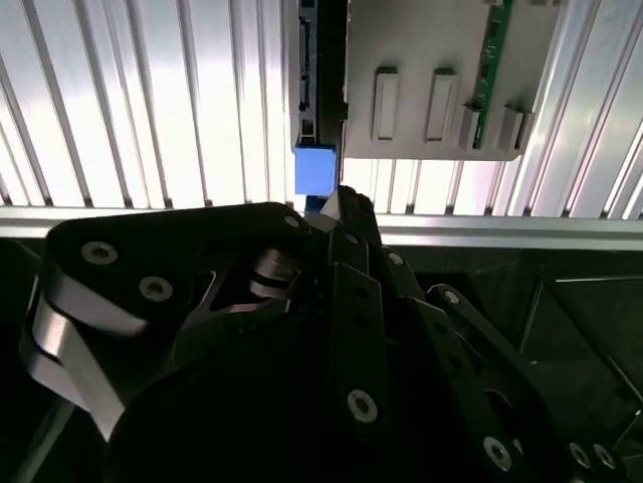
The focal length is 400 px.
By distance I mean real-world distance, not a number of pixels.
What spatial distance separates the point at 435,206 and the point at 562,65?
0.155 meters

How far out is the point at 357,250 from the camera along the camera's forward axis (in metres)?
0.119

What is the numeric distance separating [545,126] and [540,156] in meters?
0.028

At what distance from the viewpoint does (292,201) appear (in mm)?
391

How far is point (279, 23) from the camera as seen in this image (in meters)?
0.310

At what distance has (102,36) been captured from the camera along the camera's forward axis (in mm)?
315

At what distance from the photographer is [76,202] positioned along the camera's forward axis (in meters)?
0.390

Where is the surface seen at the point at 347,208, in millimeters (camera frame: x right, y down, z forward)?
(10, -11, 149)

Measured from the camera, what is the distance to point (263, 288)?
0.110 m

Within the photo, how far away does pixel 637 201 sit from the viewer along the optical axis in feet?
1.271

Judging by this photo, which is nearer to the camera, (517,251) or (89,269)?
(89,269)

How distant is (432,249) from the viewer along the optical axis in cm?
134.5

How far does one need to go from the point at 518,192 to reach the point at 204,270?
1.200 feet

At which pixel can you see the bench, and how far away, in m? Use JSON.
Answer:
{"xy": [151, 100], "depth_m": 0.340}

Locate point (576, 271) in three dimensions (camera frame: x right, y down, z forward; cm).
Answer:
(81.7, 10.2, 126.0)

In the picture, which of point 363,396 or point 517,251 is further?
point 517,251

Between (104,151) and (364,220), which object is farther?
(104,151)

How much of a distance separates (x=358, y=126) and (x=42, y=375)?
30.3 cm
